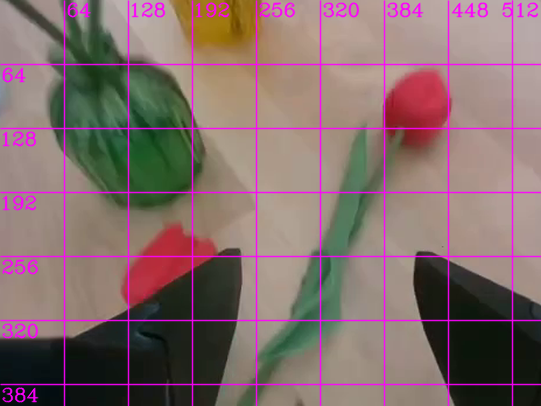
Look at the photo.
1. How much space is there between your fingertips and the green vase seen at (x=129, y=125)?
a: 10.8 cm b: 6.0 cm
a: 10.8 cm
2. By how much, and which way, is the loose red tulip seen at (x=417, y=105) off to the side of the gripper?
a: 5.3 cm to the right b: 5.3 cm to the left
a: 5.3 cm to the right
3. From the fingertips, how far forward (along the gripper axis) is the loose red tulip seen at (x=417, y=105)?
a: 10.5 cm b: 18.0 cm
a: 10.5 cm
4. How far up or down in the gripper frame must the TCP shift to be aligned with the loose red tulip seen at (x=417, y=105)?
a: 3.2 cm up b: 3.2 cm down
a: 3.2 cm up
